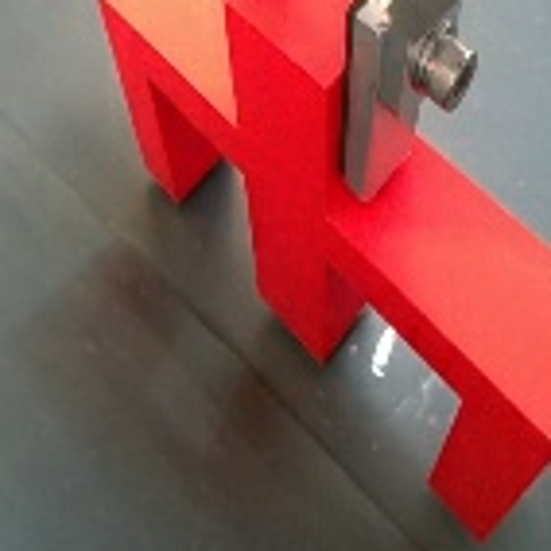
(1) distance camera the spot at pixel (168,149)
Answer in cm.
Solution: Approx. 22.0cm.
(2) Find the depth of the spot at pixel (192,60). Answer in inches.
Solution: Approx. 6.9in.
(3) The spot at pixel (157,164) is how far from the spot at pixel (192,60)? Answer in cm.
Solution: Approx. 6.3cm.
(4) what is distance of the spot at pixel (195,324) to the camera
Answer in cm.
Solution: Approx. 21.3cm.
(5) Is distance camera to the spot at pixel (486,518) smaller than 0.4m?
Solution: Yep.
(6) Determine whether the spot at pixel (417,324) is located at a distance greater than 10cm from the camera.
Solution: Yep.
